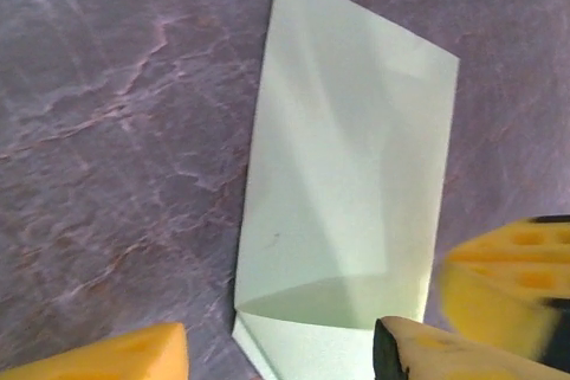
Question: Give me the range from the camera to the paper at (351,134). Use centimeters.
Answer: The camera is 15.3cm from the paper at (351,134).

Question: Is the target, the paper at (351,134), left or right of where the fingers are?
Answer: The answer is right.

